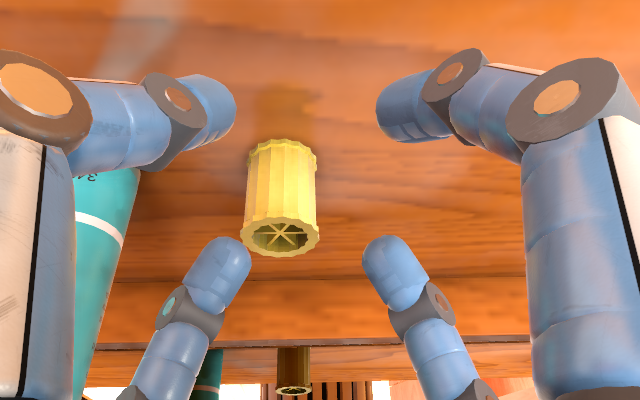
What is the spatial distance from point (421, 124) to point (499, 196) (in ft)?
0.81

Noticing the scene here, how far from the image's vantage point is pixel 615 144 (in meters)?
0.07

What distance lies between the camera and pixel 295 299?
44.8cm

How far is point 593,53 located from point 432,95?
0.18 metres

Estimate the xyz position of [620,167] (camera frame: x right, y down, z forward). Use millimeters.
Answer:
(47, -5, 69)

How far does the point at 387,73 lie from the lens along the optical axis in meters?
0.25

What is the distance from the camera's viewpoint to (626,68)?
0.26 m

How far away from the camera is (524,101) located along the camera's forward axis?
9.2 centimetres

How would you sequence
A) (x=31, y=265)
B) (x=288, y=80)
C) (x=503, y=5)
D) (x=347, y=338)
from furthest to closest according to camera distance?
(x=347, y=338) > (x=288, y=80) > (x=503, y=5) > (x=31, y=265)

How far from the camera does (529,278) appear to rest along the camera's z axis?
2.78 inches

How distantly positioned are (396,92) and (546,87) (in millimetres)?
55

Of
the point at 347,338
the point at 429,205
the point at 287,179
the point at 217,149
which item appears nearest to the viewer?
the point at 287,179

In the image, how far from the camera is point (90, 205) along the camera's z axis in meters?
0.26

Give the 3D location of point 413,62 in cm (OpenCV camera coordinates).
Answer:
(5.2, -7.7, 24.8)

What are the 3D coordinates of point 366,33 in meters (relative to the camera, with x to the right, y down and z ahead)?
(0.024, -0.087, 0.232)

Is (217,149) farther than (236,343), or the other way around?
(236,343)

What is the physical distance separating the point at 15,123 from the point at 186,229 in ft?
1.03

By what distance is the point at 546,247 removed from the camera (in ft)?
0.22

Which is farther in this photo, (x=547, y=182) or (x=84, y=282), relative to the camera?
(x=84, y=282)

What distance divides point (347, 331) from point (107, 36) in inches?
12.68

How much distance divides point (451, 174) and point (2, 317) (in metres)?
0.31

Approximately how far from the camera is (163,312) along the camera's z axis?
175mm

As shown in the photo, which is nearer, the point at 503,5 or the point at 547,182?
the point at 547,182
